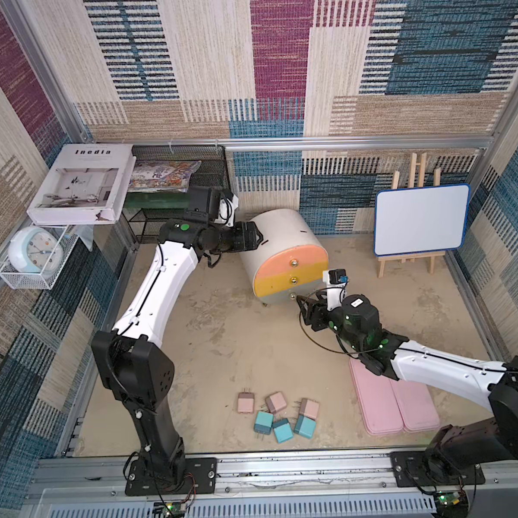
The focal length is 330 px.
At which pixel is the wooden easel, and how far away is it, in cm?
(383, 260), 107.8 cm
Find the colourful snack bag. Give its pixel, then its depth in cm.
(147, 176), 85.7 cm
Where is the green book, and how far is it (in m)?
(147, 200), 0.973 m
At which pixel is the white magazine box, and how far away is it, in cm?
(92, 181), 77.2 cm
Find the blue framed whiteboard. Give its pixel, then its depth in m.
(407, 220), 1.030 m
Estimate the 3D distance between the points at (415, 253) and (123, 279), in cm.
101.6
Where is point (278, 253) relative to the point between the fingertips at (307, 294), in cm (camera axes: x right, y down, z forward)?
-7.3, -10.6, 1.7
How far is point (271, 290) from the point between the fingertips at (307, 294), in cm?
13.9
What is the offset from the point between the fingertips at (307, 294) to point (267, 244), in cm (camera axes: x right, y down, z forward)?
-10.2, -13.0, 4.8
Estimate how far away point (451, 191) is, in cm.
102.5
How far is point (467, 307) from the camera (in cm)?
105.2
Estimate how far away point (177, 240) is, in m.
0.57
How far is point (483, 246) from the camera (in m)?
1.06
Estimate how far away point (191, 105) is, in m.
0.88
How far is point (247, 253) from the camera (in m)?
0.99
